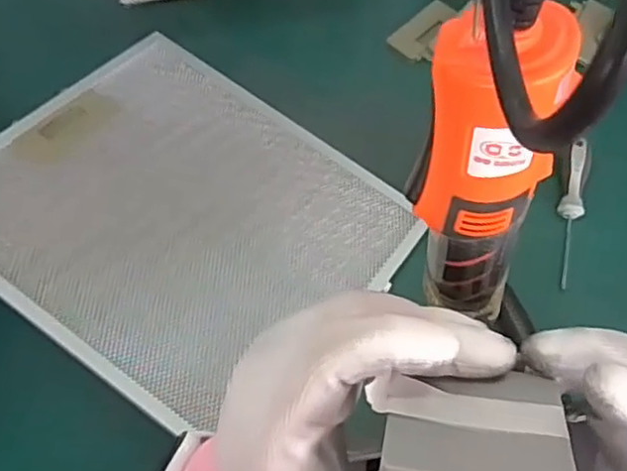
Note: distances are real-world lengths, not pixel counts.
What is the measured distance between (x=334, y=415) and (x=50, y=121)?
473mm

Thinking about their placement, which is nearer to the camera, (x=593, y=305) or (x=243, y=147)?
(x=593, y=305)

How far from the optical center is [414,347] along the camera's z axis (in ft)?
0.683

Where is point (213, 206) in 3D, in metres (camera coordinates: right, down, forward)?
(-0.085, -0.026, 0.587)

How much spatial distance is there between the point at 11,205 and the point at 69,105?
10.6cm

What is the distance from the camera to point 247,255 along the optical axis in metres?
0.579

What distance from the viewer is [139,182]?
58.1 cm

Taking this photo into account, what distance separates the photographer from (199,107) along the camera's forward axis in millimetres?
618

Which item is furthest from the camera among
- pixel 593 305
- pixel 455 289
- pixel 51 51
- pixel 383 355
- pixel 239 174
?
pixel 51 51

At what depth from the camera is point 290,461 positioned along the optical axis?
22.1 cm

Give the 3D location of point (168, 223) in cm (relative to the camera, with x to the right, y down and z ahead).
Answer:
(-12.0, -1.0, 57.3)

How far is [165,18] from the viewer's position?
28.97 inches

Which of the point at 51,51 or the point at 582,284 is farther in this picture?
the point at 51,51

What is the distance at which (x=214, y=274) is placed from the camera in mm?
570

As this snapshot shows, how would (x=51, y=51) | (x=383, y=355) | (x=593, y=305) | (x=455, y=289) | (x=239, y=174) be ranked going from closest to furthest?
(x=383, y=355) < (x=455, y=289) < (x=593, y=305) < (x=239, y=174) < (x=51, y=51)

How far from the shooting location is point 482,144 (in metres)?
0.187

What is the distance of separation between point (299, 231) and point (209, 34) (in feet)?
0.872

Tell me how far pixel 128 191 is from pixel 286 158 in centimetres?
14.0

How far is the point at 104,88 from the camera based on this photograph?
0.621 m

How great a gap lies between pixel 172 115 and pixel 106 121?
0.056 meters

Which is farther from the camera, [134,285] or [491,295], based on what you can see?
[134,285]

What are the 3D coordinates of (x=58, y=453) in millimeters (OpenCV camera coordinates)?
(-219, 191, 610)

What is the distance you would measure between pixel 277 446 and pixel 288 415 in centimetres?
1.3
